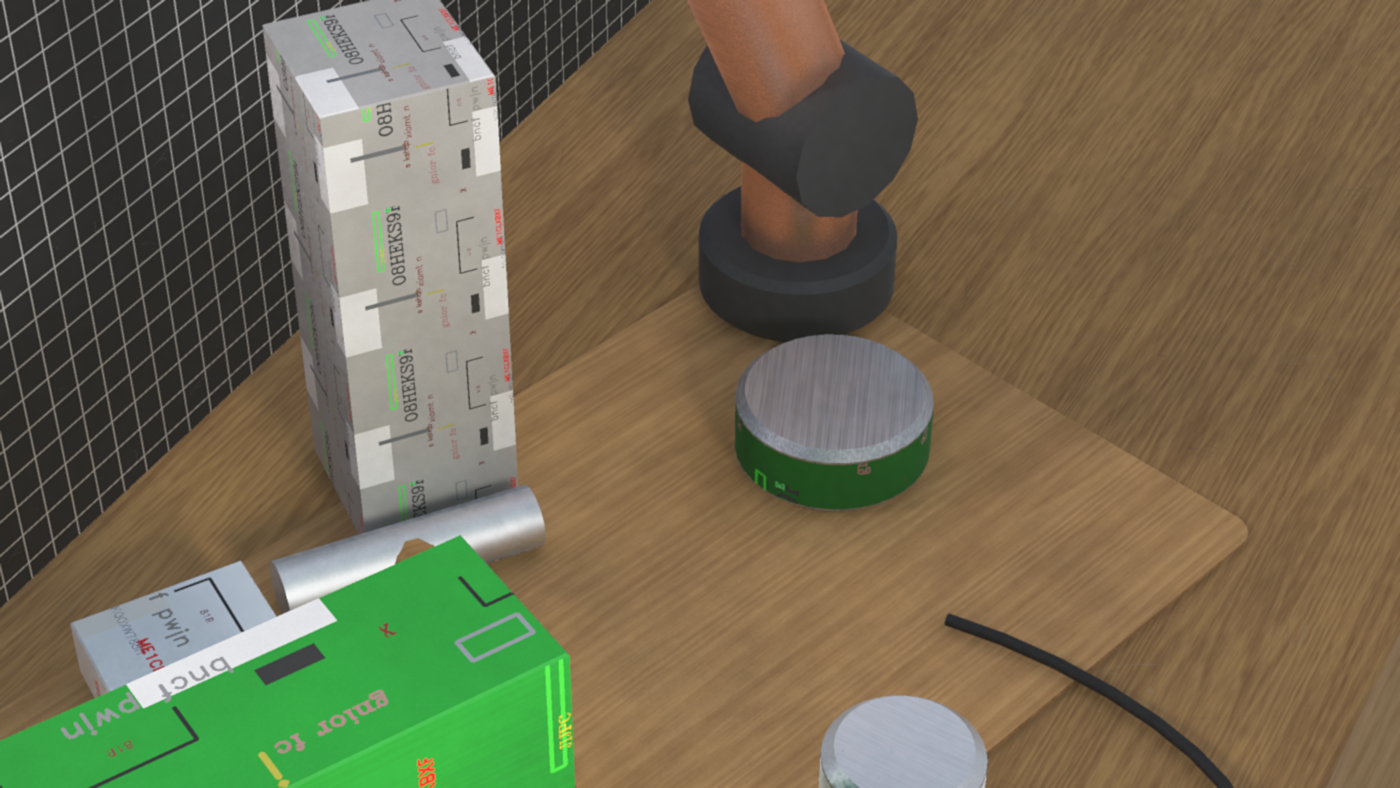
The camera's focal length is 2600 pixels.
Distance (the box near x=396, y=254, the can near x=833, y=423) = 209 mm
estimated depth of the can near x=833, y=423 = 1096 mm
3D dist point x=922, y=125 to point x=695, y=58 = 132 mm
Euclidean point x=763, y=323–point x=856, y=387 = 86 mm
